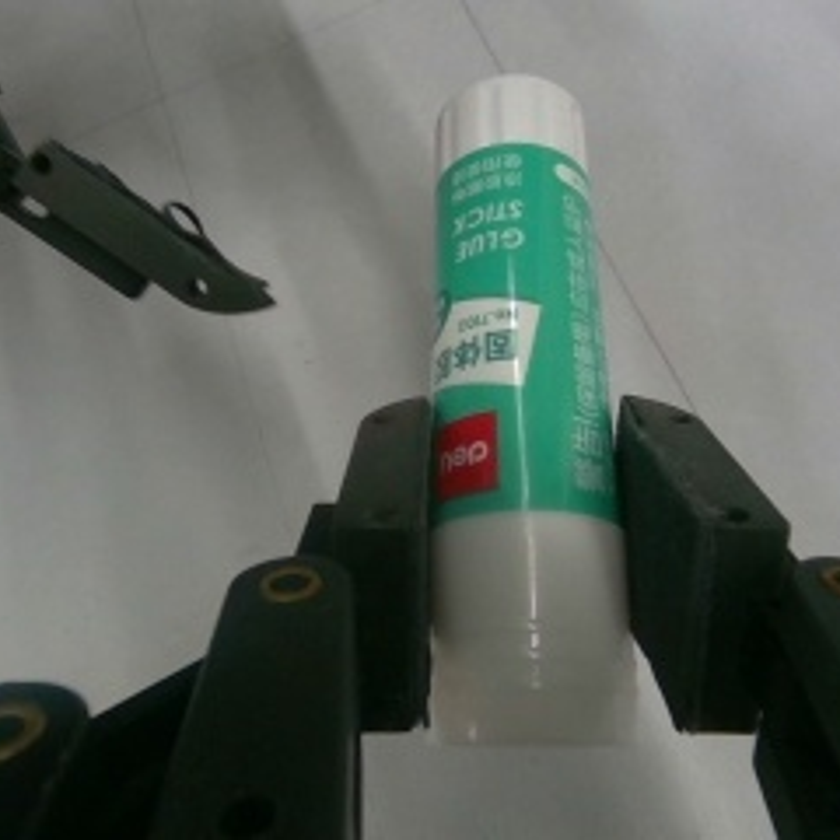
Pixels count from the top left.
please estimate depth for the glue stick
In inches, please. A rough figure will do. Spell it out.
three inches
Is the glue stick's width under 0.3 inches? Reply YES or NO.
NO
The glue stick: how long? In inches, please. A rough figure will do. Spell it out.
three inches
